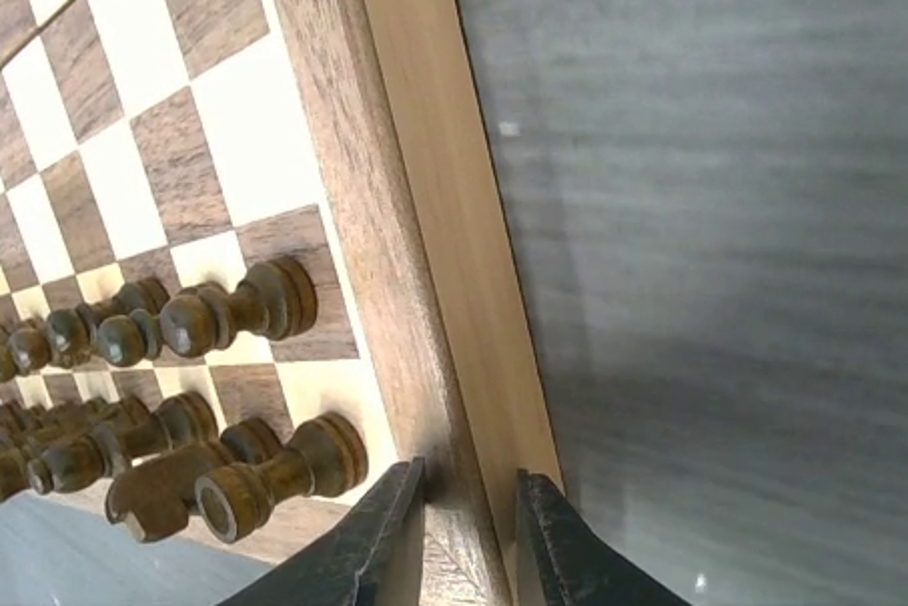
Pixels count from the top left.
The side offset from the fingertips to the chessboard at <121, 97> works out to 0.081 m left.
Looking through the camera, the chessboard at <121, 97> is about 0.179 m away.
